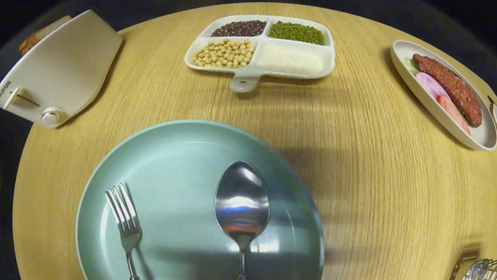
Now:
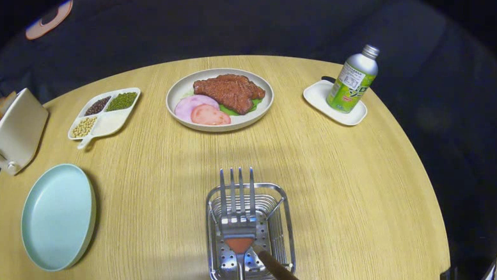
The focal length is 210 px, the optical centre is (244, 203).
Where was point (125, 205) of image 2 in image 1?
[357, 238]
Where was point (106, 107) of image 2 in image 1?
[267, 33]
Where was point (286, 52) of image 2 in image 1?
[445, 49]
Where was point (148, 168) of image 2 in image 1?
[397, 174]
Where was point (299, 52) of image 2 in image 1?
out of view
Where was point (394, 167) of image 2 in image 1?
out of view
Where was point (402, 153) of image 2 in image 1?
out of view
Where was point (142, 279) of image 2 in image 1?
out of view
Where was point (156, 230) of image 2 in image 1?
out of view
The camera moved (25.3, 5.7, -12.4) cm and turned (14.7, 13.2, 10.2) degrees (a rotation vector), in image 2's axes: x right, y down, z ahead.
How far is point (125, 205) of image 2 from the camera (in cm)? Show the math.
Same point in image 1: (357, 238)
Lens distortion: too large to triangulate
Depth ≈ 28.9 cm
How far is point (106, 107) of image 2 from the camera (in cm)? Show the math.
Same point in image 1: (267, 33)
Lens distortion: too large to triangulate
Depth ≈ 34.8 cm
